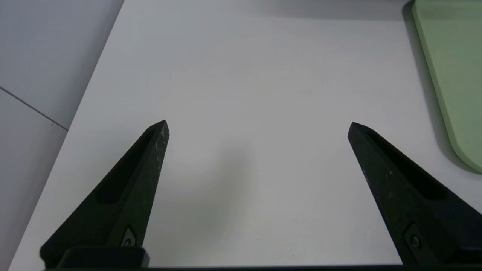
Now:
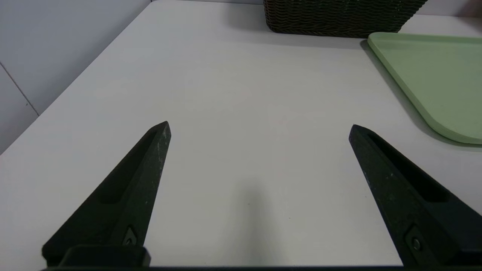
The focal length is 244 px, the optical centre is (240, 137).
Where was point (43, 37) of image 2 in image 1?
[48, 51]
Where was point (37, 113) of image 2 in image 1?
[65, 129]
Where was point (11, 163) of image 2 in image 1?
[57, 192]
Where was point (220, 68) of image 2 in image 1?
[235, 63]
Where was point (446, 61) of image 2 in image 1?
out of view
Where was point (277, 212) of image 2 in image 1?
[282, 250]
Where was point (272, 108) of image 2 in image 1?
[287, 124]
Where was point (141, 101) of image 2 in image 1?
[156, 115]
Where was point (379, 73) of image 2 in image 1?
[416, 65]
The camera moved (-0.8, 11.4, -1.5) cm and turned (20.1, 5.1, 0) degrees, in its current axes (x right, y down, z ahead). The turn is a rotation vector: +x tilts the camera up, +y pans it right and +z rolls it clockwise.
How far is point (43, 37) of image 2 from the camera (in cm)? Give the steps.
Match in image 1: (48, 51)
Lens distortion: small
Without the rotation = (48, 51) rotated by (-20.1, -5.1, 0) degrees = (24, 137)
Shift in y = 137 - 37 = 100 px
Pixels from centre = 137 - 137 = 0 px
Depth = (focal length * move down - pixels from centre * move ahead) / shift = (244 * 11.4 - 0 * (-1.5)) / 100 = (2781.6 - 0) / 100 = 2781.6 / 100 = 27.8 cm
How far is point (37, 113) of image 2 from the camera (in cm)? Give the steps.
Match in image 1: (65, 129)
Lens distortion: small
Without the rotation = (65, 129) rotated by (-20.1, -5.1, 0) degrees = (19, 220)
Shift in y = 220 - 113 = 107 px
Pixels from centre = 220 - 137 = 83 px
Depth = (focal length * move down - pixels from centre * move ahead) / shift = (244 * 11.4 - 83 * (-1.5)) / 107 = (2781.6 - (-124.5)) / 107 = 2906.1 / 107 = 27.2 cm
